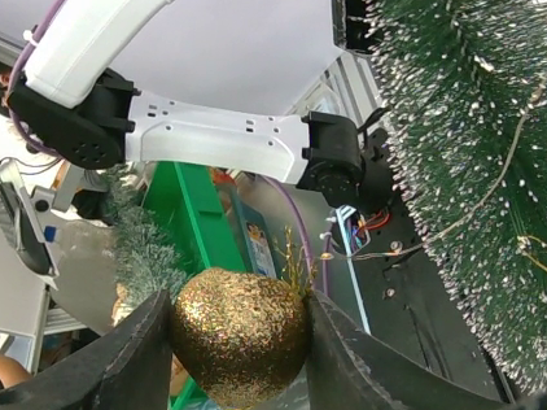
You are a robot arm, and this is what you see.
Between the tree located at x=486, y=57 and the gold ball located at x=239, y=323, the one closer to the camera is the gold ball.
